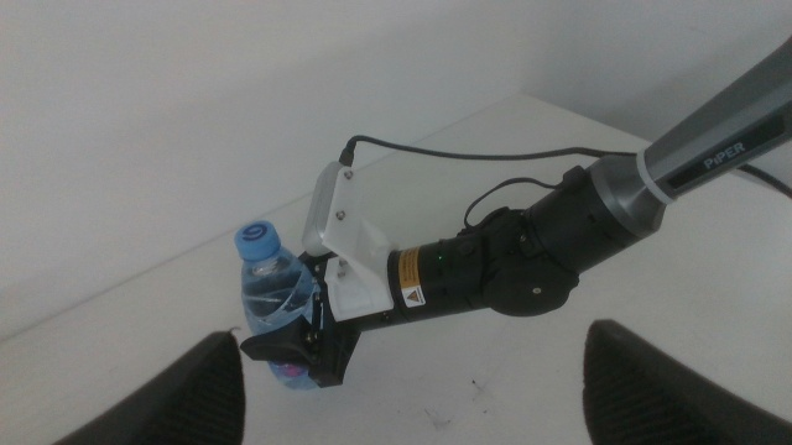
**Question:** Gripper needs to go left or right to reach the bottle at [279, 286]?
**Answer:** That's left.

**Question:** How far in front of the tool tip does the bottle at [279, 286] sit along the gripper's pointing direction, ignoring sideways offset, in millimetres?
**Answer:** About 271 millimetres, forward only.

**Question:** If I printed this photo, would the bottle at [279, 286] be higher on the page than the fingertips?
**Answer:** Yes.

